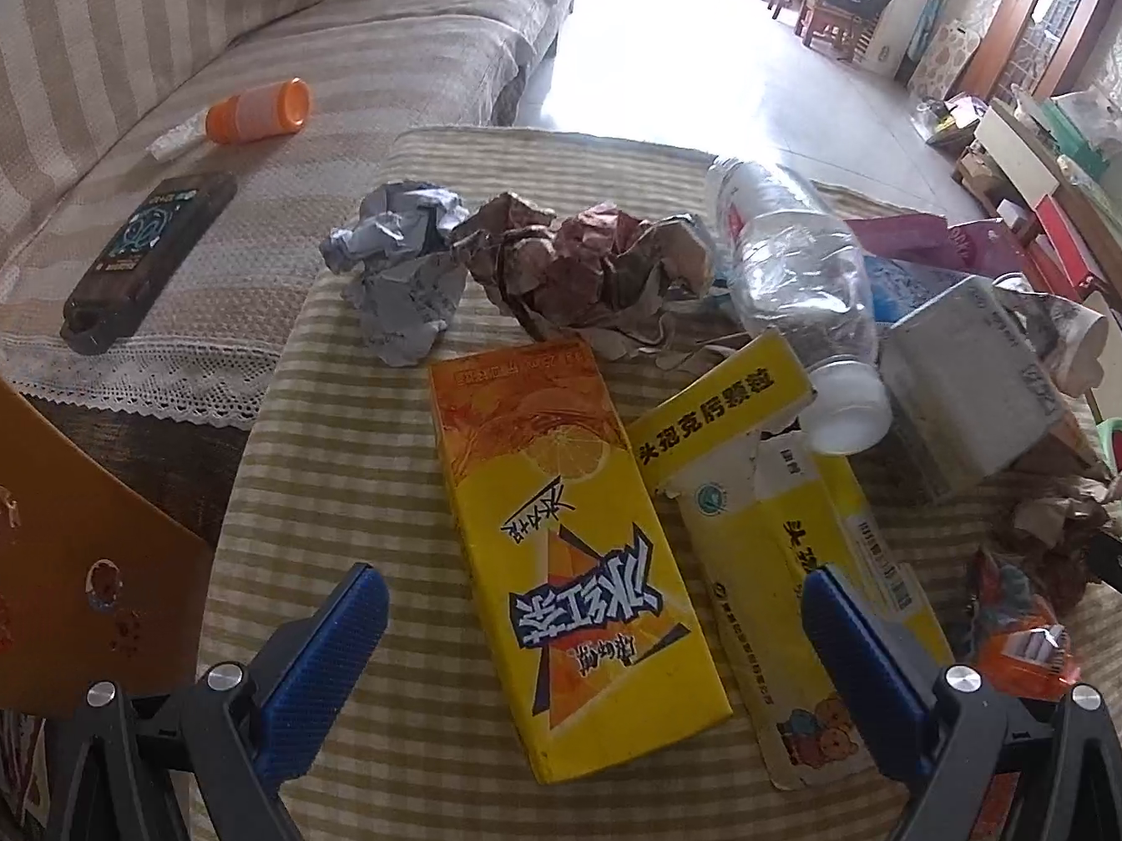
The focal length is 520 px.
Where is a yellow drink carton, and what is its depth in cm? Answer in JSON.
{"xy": [571, 551], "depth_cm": 13.7}
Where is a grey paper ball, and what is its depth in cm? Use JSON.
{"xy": [404, 268], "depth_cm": 18.0}
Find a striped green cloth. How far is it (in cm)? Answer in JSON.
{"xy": [396, 451], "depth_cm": 18.4}
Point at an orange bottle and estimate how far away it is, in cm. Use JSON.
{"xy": [262, 109], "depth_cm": 34.4}
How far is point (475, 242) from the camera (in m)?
0.17
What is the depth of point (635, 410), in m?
0.20
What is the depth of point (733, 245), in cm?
20.3
